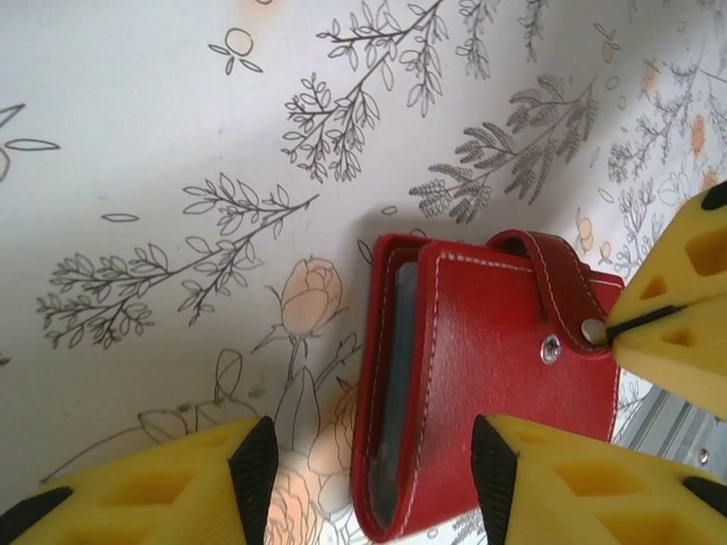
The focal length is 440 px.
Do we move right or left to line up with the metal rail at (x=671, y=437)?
right

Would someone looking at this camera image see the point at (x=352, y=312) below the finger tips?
no

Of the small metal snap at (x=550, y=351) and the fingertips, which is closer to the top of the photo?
the small metal snap at (x=550, y=351)

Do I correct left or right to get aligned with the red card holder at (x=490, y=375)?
right

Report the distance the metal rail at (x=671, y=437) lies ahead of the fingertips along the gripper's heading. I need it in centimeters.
11.4 centimeters

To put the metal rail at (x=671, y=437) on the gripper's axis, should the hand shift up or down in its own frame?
down

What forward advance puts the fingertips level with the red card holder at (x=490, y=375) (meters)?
0.021 meters

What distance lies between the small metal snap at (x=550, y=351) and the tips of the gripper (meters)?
0.063 meters

